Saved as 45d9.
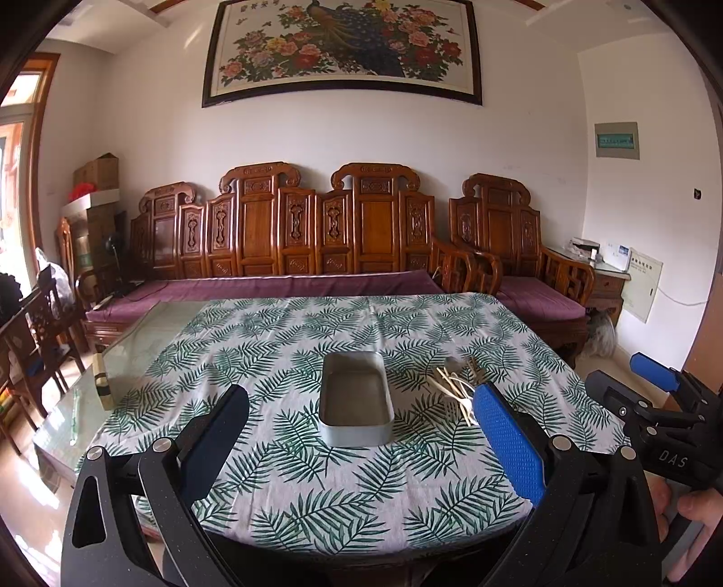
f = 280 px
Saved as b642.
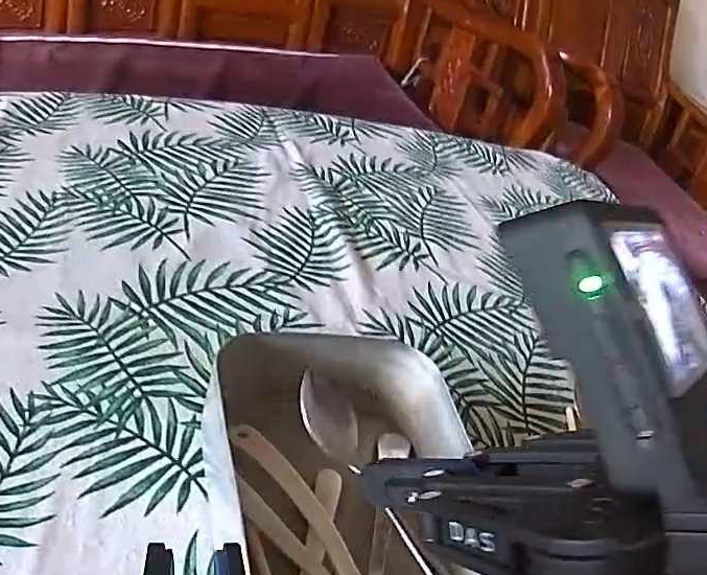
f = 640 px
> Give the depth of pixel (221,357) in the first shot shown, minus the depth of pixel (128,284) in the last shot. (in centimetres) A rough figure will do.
23
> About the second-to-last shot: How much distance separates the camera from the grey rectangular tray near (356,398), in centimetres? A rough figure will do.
53
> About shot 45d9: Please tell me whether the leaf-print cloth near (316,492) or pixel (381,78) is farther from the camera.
pixel (381,78)
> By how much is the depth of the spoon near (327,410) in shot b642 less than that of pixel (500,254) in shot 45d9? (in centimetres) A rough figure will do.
127
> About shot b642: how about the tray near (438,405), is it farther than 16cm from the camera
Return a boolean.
true
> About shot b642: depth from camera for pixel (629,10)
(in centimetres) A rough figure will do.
150
